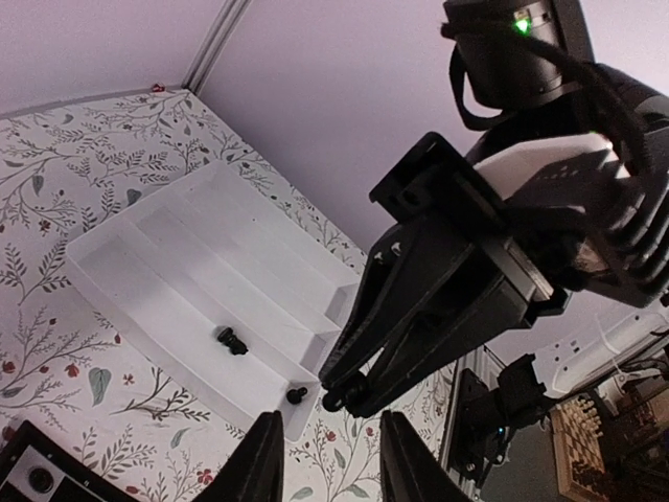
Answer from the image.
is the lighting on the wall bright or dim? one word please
dim
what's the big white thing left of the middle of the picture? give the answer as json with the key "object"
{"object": "tray with compartments"}
distance gripper fingertips→the pawn seen at (335, 400) in millimeters? Number only.
36
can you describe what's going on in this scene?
a black robot arm comes in from the upper right, with its gripper around a small black piece. below it is a white divided tray with a couple more small black pieces, sitting on a pale surface printed with leaves and berries. there's a plain wall behind, and the tips of the camera's own gripper show at the bottom.
how far is the hand from the tray seen at (178, 251) at the finger tips
In millimeters, please. Number only.
327
